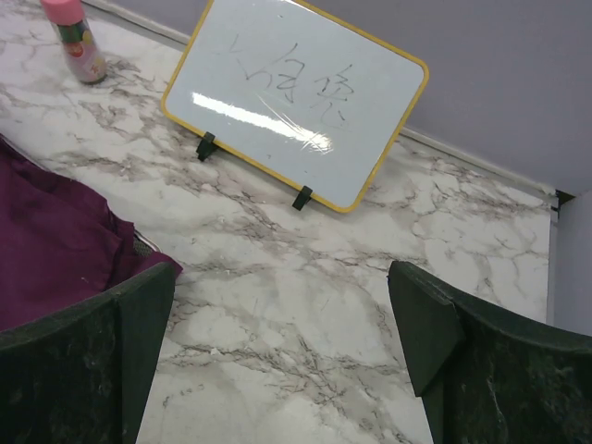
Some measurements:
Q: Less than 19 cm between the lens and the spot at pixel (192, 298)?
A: No
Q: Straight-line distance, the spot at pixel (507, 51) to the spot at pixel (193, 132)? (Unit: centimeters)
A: Roughly 41.6 cm
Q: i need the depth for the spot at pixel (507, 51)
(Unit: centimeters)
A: Roughly 43.5 cm
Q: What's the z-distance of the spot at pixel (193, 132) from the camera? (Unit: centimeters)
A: Roughly 51.4 cm
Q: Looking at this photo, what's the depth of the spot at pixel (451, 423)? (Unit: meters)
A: Roughly 0.093 m
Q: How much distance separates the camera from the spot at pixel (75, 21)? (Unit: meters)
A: Roughly 0.443 m
